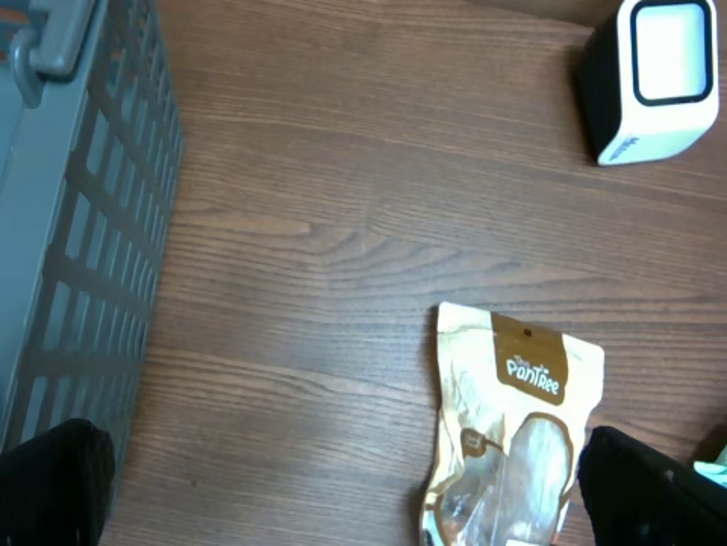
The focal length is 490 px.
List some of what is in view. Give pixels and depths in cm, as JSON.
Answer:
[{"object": "grey basket", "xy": [6, 197], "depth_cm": 14.9}, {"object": "scanner", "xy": [658, 69], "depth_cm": 40.6}]

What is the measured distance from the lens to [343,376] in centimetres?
39.6

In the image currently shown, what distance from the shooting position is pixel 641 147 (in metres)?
0.438

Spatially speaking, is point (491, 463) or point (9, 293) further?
point (491, 463)

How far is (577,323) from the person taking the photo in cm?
43.3

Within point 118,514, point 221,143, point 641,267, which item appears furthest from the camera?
point 641,267

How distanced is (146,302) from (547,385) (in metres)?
0.306

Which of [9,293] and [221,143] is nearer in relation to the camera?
[9,293]

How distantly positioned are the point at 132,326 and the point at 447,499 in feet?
0.828

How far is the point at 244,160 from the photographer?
0.421m

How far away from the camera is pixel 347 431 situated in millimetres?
388

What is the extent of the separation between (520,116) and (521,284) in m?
0.160

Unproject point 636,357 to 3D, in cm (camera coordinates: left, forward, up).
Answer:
(-23.6, 43.4, -7.3)

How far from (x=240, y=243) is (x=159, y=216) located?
76 mm

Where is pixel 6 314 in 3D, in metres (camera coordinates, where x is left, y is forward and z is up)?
(0.107, 0.141, -0.012)

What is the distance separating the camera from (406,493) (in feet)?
1.263

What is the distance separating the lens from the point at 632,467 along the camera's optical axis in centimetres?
8.1

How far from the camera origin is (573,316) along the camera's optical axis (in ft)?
1.424
